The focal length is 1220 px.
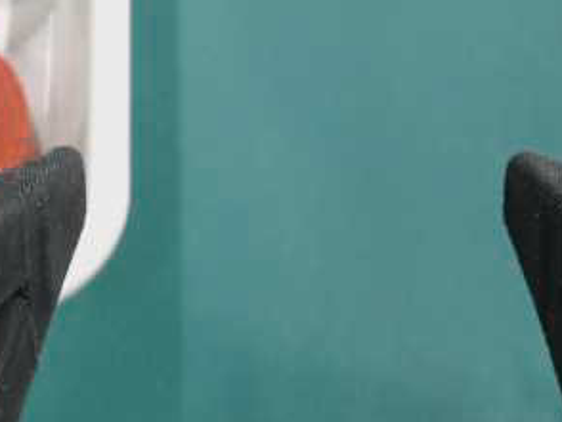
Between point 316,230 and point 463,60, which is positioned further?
point 463,60

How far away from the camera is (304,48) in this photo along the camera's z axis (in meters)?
0.363

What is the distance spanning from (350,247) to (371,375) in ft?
0.121

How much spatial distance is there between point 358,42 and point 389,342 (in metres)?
0.097

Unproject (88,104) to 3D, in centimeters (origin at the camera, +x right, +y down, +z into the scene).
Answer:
(-4.9, -2.7, 30.6)

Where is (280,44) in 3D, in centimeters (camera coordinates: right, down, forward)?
(0.0, -5.0, 36.4)

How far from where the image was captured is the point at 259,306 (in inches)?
12.67

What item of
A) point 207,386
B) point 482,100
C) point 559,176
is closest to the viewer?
point 559,176

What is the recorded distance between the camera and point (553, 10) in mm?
371

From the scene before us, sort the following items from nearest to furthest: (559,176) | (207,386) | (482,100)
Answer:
(559,176)
(207,386)
(482,100)

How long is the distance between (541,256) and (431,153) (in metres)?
0.199

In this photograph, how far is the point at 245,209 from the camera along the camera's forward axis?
336 mm

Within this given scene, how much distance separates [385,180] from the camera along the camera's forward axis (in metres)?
0.341

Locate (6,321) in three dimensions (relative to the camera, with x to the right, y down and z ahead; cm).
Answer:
(-3.2, 1.3, 14.3)

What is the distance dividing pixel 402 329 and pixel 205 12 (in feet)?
0.385

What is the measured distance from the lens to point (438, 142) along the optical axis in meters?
0.348

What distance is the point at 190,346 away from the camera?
0.316m

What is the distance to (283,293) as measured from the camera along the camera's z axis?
0.324m

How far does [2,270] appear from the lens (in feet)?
0.440

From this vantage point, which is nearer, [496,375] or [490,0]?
[496,375]

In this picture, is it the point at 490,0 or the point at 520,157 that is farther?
the point at 490,0

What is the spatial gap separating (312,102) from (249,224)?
0.045 metres

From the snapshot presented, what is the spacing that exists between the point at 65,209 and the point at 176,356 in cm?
16.3
